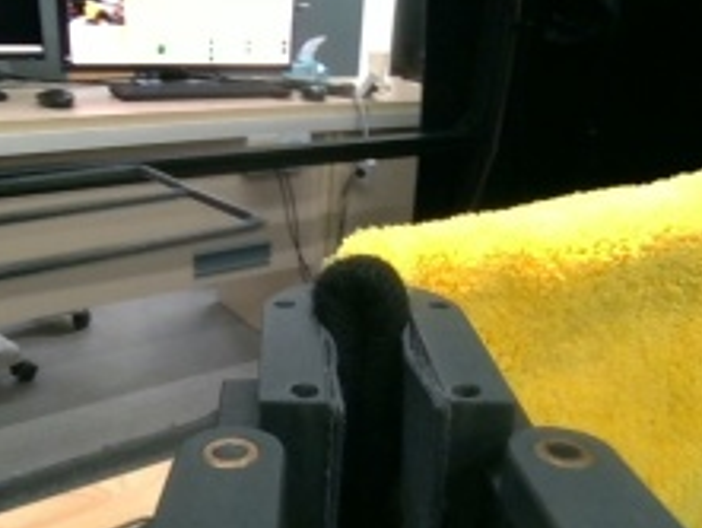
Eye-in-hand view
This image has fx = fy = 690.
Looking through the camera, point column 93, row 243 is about 1.45 m away.
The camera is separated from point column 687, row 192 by 0.16 m.
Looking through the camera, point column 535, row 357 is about 0.15 m away.
